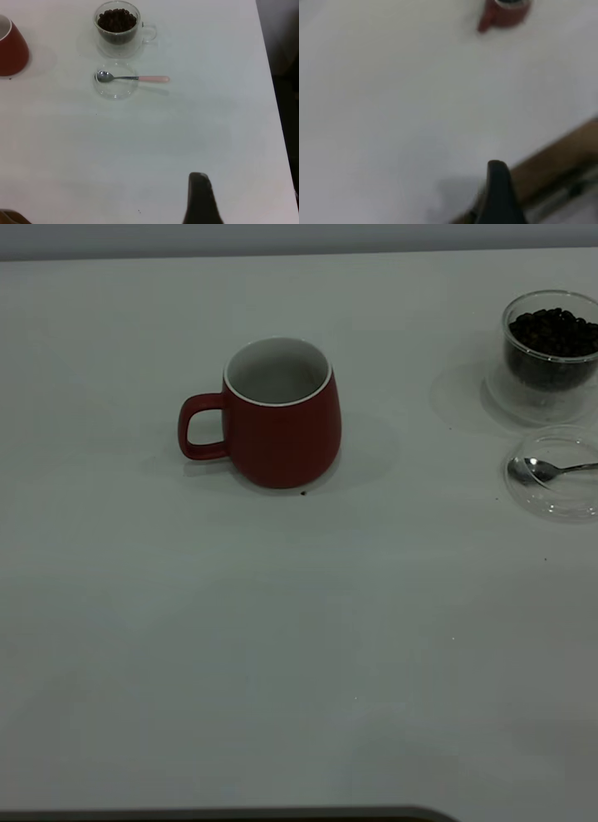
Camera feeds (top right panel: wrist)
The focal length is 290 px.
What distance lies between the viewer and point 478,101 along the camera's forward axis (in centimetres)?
58.3

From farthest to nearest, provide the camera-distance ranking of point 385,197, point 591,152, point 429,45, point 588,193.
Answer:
point 591,152
point 588,193
point 429,45
point 385,197

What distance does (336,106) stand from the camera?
602 mm

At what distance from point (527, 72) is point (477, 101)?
4.64 inches

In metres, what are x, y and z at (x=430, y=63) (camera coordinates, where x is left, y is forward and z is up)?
(0.045, 0.605, 0.111)

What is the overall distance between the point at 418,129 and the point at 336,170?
7.23 inches

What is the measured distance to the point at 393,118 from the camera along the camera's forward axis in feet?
1.933

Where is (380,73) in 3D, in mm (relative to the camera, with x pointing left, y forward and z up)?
(150, 608, 90)

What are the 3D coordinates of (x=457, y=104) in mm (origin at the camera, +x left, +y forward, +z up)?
(-13, 585, 22)

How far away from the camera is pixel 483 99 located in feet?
1.915

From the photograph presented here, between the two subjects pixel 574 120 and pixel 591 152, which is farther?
pixel 591 152

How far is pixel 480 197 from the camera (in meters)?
0.551

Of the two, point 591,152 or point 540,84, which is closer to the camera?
point 540,84

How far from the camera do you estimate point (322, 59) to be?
62.2cm

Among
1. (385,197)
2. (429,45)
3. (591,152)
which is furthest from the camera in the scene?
(591,152)

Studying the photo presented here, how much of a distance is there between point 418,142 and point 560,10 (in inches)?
15.92

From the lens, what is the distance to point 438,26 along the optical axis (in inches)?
24.32

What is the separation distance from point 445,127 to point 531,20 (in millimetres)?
290

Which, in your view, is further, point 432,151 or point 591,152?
point 591,152

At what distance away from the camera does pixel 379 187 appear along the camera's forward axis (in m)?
0.567

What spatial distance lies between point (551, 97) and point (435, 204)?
0.311 metres

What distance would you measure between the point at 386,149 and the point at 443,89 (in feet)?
0.550

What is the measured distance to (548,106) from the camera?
57.2 cm
